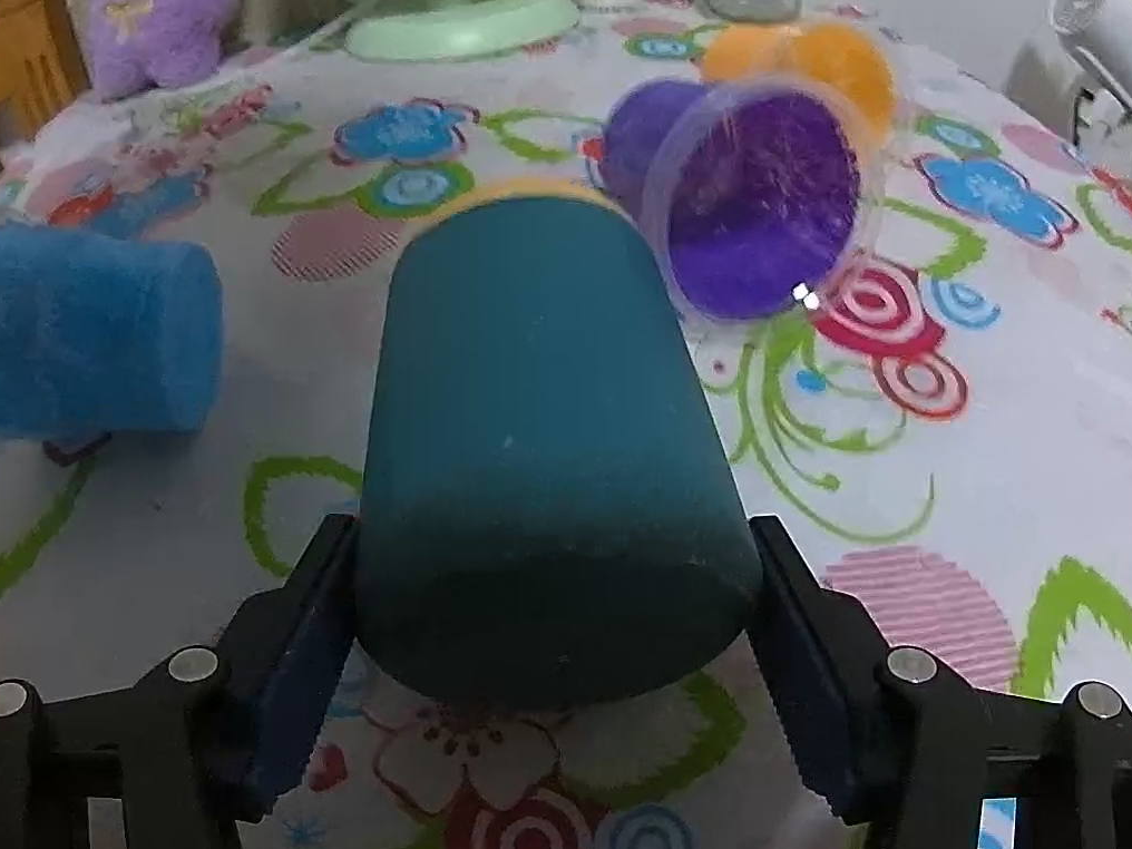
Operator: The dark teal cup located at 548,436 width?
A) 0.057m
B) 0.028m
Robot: A
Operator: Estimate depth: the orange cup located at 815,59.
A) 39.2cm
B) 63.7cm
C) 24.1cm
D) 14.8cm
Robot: C
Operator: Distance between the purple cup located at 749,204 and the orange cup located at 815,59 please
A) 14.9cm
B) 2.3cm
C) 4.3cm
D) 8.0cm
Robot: D
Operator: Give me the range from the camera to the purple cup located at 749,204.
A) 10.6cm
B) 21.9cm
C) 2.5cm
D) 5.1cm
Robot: B
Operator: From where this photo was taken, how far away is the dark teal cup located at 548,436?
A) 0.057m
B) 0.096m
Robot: B
